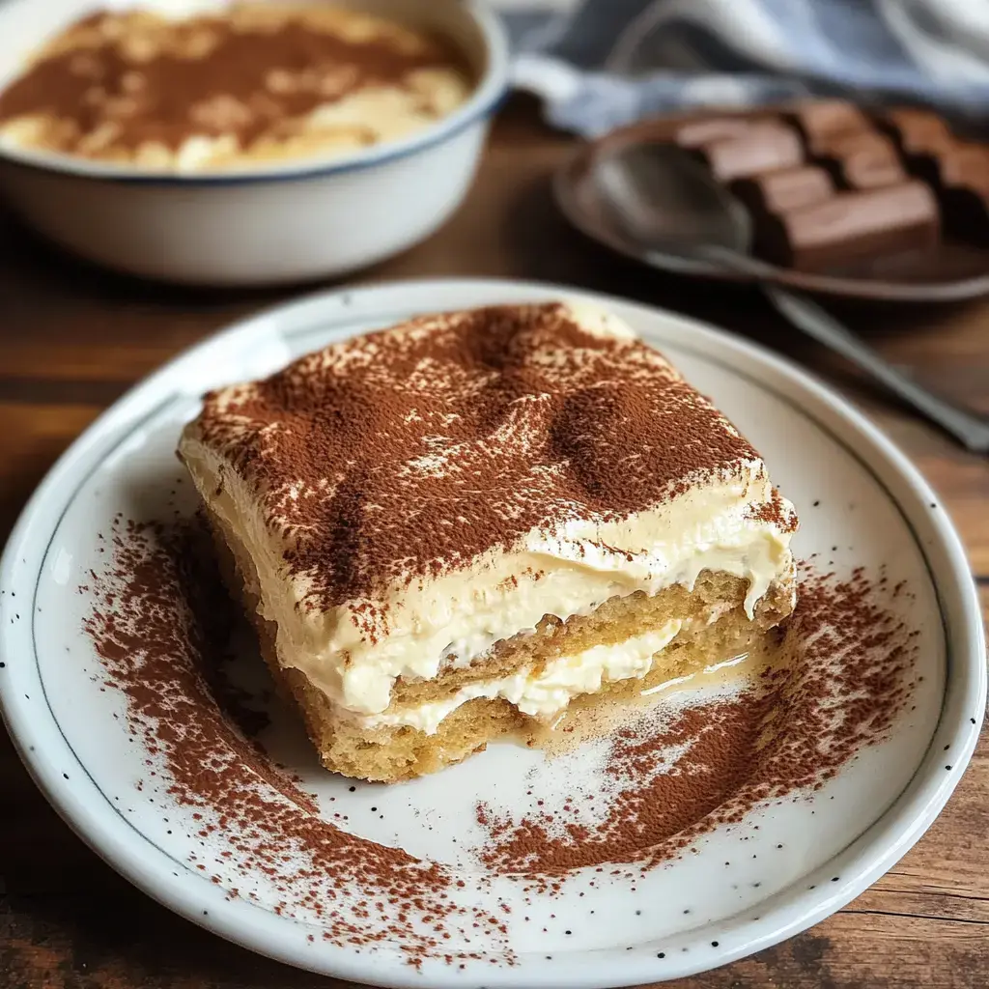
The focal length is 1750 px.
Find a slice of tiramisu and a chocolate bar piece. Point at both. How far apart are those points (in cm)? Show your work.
Slice of tiramisu: at (486, 526), depth ≈ 27.8 cm
Chocolate bar piece: at (852, 227), depth ≈ 39.7 cm
Offset in the image plane ≈ 10.6 cm
Depth offset = 39.7 − 27.8 = 11.9 cm
Distance = √(offset in the image plane² + depth offset²) = √(10.6² + 11.9²) = 15.9 cm
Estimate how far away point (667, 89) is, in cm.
48.4
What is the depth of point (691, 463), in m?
0.29
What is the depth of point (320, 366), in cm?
31.4
